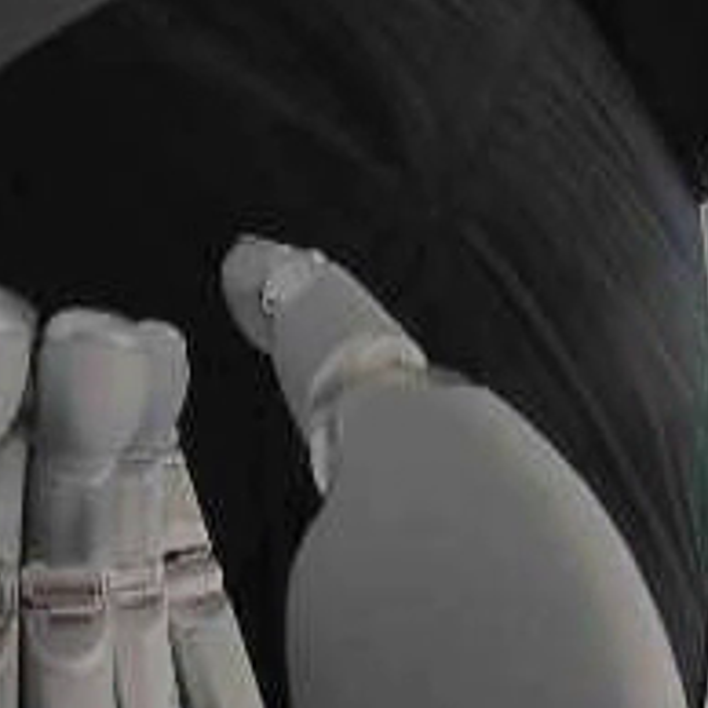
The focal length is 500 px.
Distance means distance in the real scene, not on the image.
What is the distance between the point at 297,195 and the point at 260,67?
219 millimetres

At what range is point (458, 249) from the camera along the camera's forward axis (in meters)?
1.00

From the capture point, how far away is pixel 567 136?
1589mm

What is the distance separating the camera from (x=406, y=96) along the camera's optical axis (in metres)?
1.06

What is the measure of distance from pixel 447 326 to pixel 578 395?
0.46m

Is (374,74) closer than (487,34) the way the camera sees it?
Yes

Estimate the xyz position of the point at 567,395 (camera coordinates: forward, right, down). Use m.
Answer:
(1.119, 0.507, 0.066)

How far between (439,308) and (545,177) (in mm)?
702

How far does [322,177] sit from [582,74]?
170.2 cm

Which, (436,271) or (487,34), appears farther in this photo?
(487,34)

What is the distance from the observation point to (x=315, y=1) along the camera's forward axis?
0.98 meters

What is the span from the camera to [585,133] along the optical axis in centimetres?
171.8

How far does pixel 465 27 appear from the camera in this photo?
138.3cm

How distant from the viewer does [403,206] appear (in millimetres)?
937

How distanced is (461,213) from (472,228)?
3.6 centimetres

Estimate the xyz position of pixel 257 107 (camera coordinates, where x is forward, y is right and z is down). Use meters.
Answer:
(0.779, -0.150, -0.332)

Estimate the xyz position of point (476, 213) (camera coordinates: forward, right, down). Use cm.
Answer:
(108.5, 27.4, -25.3)

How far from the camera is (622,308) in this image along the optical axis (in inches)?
57.79

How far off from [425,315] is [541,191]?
67.5cm

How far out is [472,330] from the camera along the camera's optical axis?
95.7 centimetres
